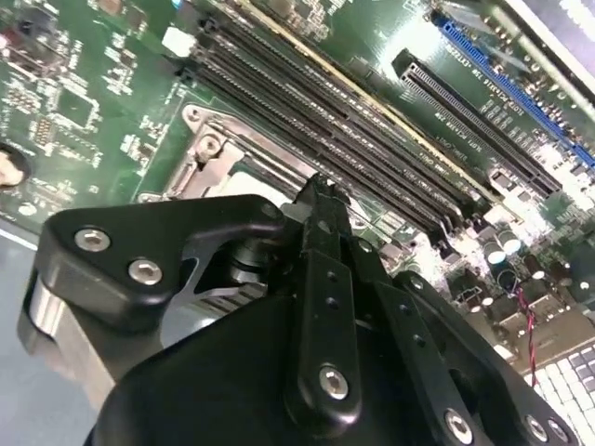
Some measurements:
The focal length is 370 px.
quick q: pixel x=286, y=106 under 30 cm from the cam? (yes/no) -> Yes
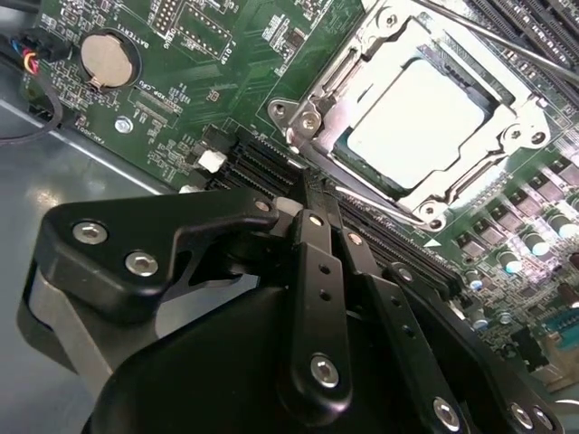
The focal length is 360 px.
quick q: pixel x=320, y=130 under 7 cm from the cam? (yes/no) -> No
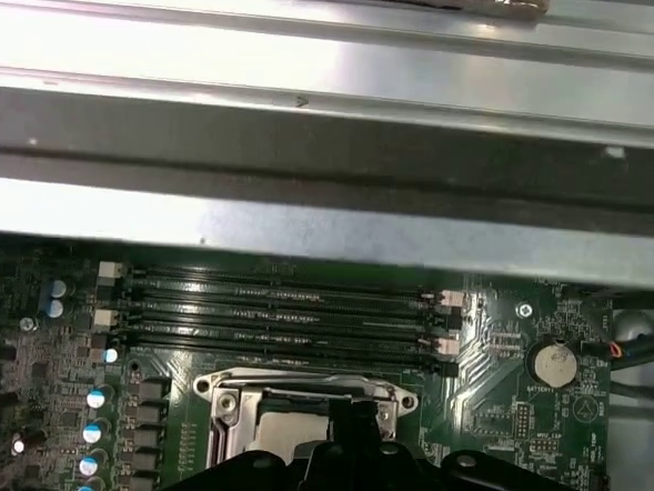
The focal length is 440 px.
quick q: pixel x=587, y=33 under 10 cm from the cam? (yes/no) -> No
